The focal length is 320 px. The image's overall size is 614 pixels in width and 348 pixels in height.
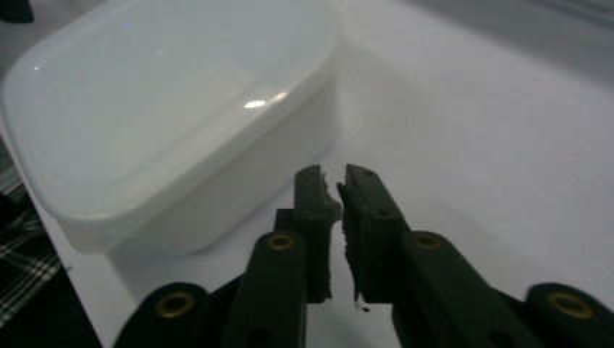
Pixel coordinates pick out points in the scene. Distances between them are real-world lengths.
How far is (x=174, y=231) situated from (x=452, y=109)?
0.158 meters

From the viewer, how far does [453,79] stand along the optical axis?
0.577 ft

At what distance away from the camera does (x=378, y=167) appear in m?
0.160

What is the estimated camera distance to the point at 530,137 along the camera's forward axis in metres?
0.154

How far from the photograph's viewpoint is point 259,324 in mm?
48

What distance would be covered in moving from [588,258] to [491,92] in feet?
0.295

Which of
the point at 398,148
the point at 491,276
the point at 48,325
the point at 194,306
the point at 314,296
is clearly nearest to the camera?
the point at 194,306

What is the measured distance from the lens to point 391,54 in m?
0.191

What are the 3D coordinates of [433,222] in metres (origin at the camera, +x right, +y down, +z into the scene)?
(0.058, 0.022, 0.144)

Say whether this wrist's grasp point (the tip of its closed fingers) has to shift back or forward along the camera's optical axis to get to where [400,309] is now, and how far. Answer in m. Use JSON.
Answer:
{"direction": "back", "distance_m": 0.043}

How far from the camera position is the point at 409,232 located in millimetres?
74

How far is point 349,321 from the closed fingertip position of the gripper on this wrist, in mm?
60

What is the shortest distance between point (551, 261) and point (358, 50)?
149 millimetres

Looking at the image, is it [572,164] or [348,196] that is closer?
[348,196]

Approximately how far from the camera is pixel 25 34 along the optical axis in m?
0.261

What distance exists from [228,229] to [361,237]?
0.097 m

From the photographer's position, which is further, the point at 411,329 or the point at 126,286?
the point at 126,286

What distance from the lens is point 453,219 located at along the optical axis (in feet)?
0.470

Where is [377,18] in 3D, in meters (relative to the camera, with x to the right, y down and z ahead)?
(0.046, -0.102, 0.206)

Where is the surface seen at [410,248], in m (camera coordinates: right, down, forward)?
(0.022, 0.016, 0.067)

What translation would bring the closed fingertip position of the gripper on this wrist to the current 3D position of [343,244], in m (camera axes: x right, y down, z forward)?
(0.008, 0.025, 0.028)

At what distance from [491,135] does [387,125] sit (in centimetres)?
5.2

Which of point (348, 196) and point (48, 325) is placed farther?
point (48, 325)

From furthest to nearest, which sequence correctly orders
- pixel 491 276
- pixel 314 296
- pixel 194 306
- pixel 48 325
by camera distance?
pixel 48 325, pixel 491 276, pixel 314 296, pixel 194 306

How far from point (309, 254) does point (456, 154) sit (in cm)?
11.3

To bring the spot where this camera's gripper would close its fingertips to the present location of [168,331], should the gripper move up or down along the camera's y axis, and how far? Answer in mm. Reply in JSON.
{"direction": "down", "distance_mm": 18}

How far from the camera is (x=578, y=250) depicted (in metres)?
0.130
